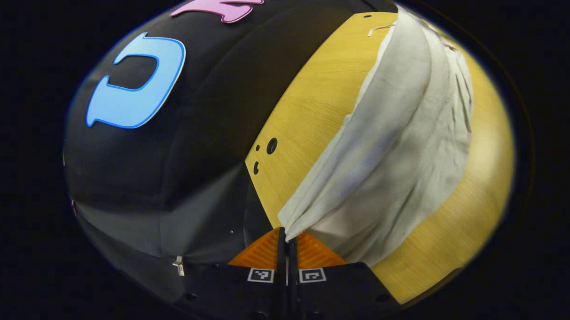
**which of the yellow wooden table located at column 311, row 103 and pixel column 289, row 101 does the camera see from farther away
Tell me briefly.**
The more distant is pixel column 289, row 101.

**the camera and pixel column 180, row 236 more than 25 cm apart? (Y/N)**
Y

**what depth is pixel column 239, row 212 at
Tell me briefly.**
I'd say 54.3 cm.

